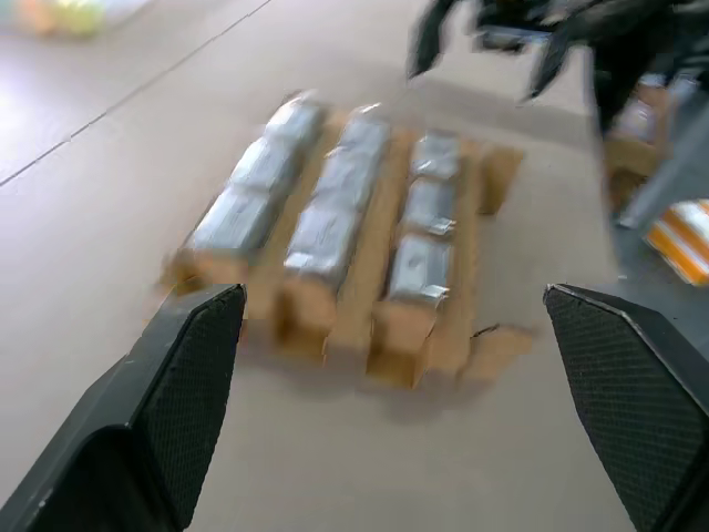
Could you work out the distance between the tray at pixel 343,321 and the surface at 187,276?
74 mm
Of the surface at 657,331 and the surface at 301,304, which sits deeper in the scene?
the surface at 301,304
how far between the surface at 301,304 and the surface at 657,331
146 mm
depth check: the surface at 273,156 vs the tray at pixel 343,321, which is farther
the surface at 273,156
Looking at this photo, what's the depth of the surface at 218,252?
189 mm
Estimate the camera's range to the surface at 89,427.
56 mm
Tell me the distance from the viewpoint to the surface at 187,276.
196 mm
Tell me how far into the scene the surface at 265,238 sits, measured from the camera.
211 mm
